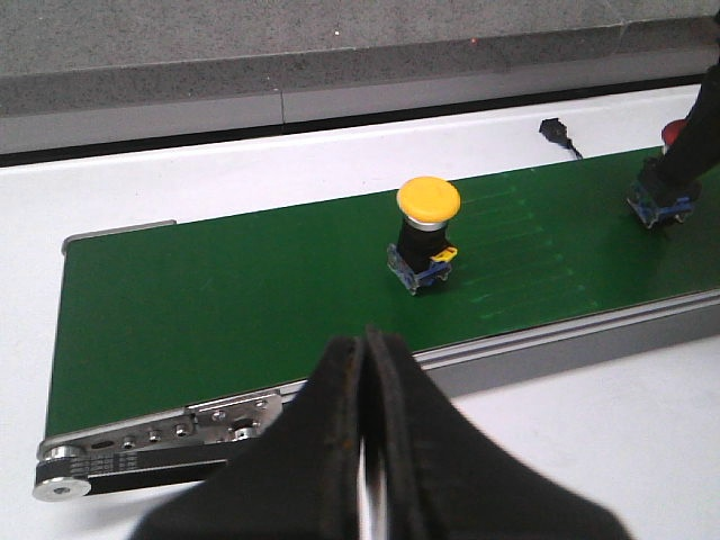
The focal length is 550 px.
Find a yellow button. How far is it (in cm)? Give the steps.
Pixel: (429, 199)
Opposite edges: (397, 199), (459, 199)
Apparent size = 459 - 397 = 62 px
Real size ≈ 3.5 cm
Depth = focal length · real size / apparent size = 550 · 3.5 / 62 = 31.0 cm
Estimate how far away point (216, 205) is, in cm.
52.3
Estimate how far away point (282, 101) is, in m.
0.573
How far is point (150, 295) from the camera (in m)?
0.366
